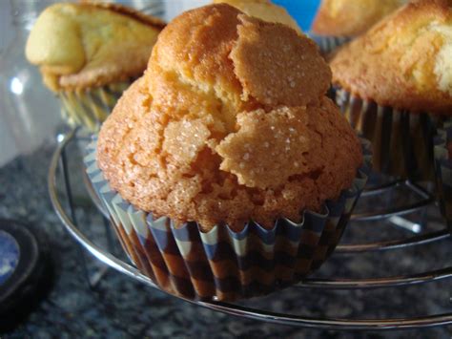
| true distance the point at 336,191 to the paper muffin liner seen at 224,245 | 3.3 cm. |
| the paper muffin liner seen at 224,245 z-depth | 20.0 cm. |
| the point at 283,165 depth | 19.6 cm. |
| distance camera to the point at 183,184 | 19.6 cm. |
